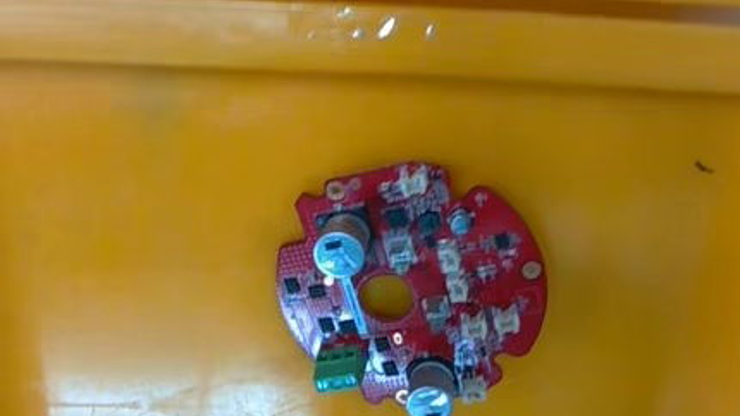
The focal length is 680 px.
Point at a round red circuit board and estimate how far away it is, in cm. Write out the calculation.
Pixel: (474, 279)
Edges: (277, 285), (544, 279)
Apparent size = sqrt((544 - 277)^2 + (285 - 279)^2) = 267 px
True size: about 9.0 cm
Distance from the camera = focal length * true size / apparent size = 680 * 9.0 / 267 = 22.9 cm
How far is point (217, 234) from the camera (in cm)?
22.6
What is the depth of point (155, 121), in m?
0.211
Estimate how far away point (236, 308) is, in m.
0.237
